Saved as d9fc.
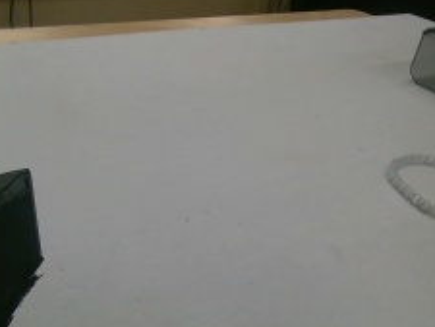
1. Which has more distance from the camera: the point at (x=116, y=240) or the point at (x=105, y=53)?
The point at (x=105, y=53).
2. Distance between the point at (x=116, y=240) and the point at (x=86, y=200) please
3.2cm.
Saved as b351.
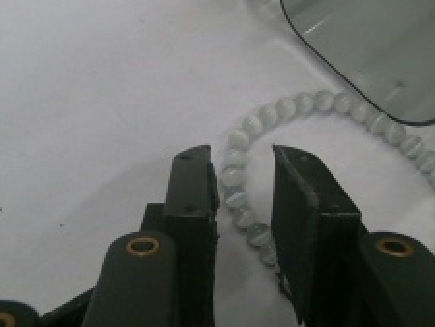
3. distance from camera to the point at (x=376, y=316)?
6.1cm.
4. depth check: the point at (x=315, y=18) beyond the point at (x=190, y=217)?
Yes.
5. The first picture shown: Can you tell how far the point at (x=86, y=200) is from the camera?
20.4cm.
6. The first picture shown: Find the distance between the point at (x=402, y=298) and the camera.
18.1cm.
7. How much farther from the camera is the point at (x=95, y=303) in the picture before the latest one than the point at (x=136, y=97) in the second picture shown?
2.9cm.
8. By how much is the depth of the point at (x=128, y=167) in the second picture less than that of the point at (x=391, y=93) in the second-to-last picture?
26.2cm.
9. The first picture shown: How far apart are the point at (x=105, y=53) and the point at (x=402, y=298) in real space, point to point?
30.5cm.
